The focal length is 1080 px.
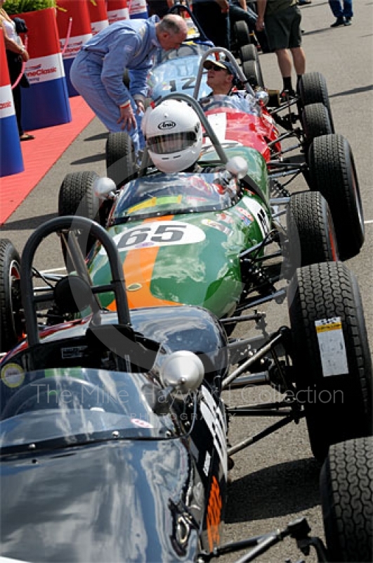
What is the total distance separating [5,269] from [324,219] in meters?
1.89

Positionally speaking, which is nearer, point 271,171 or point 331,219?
point 331,219

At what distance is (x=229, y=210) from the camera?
6.61 metres

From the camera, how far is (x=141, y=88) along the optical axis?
10664mm

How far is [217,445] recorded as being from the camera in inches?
166

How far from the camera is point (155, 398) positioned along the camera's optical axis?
12.9 feet

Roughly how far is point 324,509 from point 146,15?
69.3ft

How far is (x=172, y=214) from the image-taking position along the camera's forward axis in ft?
21.1

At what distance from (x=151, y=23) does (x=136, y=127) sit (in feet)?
3.48

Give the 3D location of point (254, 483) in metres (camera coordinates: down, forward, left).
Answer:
(0.90, 4.80, -0.30)

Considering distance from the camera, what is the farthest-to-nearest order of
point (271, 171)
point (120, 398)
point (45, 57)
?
point (45, 57)
point (271, 171)
point (120, 398)

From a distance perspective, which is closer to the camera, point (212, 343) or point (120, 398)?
point (120, 398)

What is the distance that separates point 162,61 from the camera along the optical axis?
11602mm

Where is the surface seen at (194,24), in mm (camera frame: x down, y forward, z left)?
(-3223, 13531, -97)

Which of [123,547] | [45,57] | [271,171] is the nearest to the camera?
[123,547]

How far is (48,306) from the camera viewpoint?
7.63 meters

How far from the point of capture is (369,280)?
7.08 meters

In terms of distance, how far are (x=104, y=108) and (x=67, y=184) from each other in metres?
2.62

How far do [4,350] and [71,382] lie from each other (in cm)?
247

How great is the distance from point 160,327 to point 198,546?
4.47ft

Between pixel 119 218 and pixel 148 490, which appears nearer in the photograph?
pixel 148 490

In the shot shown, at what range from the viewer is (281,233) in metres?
6.33

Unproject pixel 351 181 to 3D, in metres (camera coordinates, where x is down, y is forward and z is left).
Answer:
(-0.69, 7.39, -1.13)
